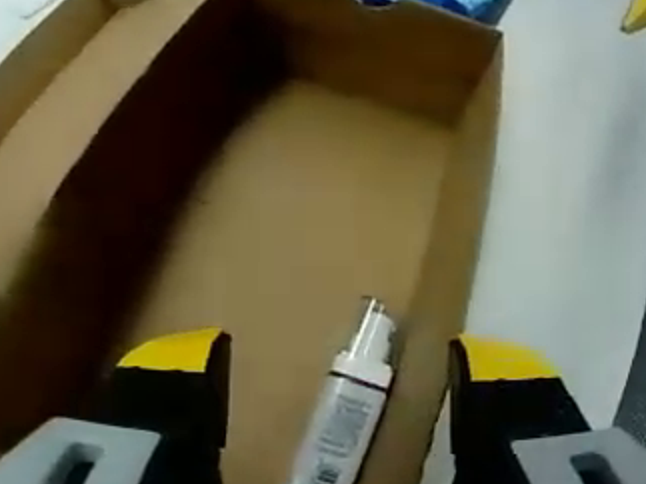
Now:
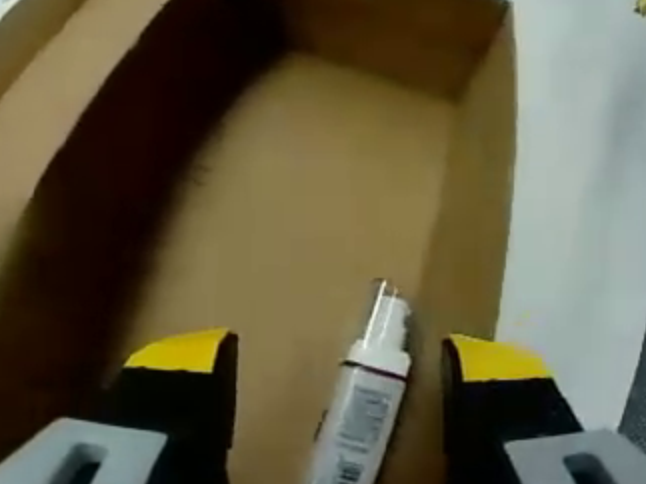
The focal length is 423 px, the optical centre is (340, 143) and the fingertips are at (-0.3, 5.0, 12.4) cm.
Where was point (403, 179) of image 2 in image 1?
[398, 202]
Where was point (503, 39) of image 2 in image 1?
[494, 69]
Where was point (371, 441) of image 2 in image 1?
[350, 446]
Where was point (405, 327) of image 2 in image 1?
[389, 342]
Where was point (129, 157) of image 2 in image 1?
[137, 176]
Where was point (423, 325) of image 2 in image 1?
[406, 341]
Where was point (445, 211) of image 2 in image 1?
[436, 234]
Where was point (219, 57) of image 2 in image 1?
[224, 84]
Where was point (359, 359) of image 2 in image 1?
[344, 369]
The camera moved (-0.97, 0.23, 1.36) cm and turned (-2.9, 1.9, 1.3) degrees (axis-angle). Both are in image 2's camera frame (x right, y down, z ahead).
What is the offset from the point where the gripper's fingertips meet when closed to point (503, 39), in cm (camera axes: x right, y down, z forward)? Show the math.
Same point in image 1: (494, 69)
Lens distortion: too large to triangulate
Depth by eye ≈ 19.8 cm
Right of the camera ≈ 8.2 cm
Down from the camera ≈ -5.3 cm
From the fingertips = (right, down, depth) - fingertips = (8.2, -5.3, 19.8) - (-0.3, 5.0, 12.4) = (8.5, -10.3, 7.4) cm
Between the fingers? no
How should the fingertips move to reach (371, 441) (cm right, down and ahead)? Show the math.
Same point in image 1: (350, 446)
Lens distortion: large, but it mostly cancels out here
With the camera's turn undone = (350, 446) rotated by (2.9, -1.9, -1.3) degrees = (342, 414)
Shift in x = 342 - 371 = -29 px
Pixels from centre = 342 - 340 = 2 px
Depth = (focal length · move right - pixels from centre · move ahead) / shift = (423 · (-0.97) - 2 · 1.36) / (-29) = (-410.31 - 2.72) / (-29) = -413.03 / (-29) = 14.2 cm
Right of the camera ≈ 1.2 cm
Down from the camera ≈ 12.2 cm
From the fingertips = (right, down, depth) - fingertips = (1.2, 12.2, 14.2) - (-0.3, 5.0, 12.4) = (1.5, 7.2, 1.8) cm
Between the fingers? no
